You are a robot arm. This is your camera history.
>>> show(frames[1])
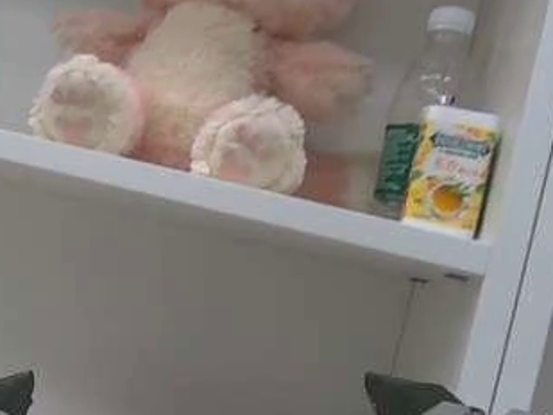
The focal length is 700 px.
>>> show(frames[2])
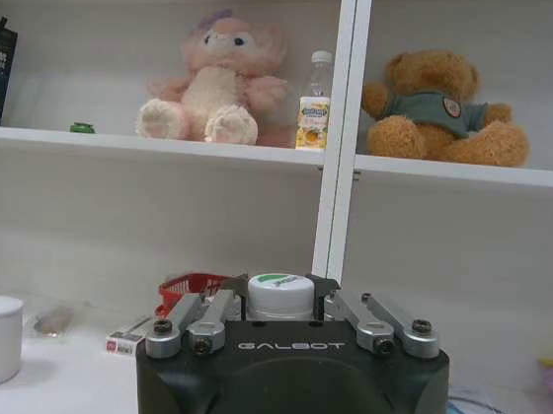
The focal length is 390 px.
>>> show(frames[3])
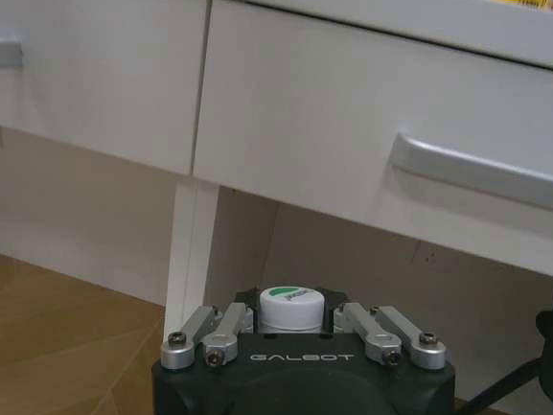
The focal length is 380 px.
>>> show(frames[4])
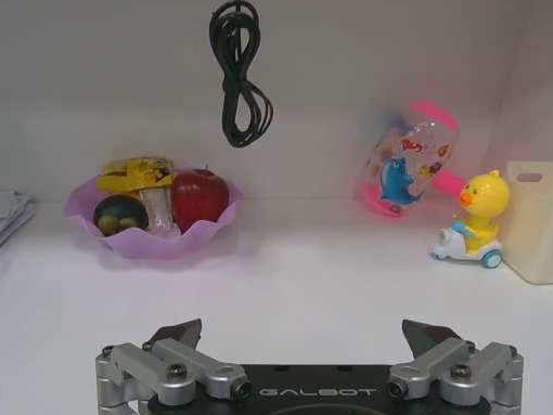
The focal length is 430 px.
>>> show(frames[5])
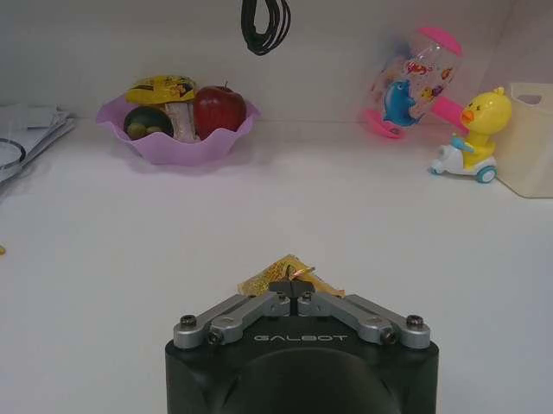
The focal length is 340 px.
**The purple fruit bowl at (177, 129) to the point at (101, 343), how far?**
About 0.314 metres

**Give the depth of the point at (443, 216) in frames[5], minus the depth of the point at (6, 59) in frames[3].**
0.127 metres

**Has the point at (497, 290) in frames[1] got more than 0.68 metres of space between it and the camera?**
No

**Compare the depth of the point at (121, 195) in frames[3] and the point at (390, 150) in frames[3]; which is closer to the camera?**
The point at (390, 150) in frames[3]

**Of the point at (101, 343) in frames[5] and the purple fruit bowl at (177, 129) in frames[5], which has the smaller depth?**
The point at (101, 343) in frames[5]

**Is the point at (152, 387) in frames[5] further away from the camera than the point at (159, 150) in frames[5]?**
No

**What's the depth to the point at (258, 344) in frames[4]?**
About 0.390 metres

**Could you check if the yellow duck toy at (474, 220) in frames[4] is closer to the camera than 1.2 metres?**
Yes

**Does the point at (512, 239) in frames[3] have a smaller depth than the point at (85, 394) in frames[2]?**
Yes

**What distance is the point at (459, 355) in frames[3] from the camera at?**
About 0.852 metres

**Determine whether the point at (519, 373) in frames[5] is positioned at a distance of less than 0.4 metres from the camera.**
Yes

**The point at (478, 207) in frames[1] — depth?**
About 0.433 metres

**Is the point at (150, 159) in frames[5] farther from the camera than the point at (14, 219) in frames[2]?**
No

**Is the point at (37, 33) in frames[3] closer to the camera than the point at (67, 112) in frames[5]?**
Yes

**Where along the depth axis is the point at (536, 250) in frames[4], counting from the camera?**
About 0.495 metres

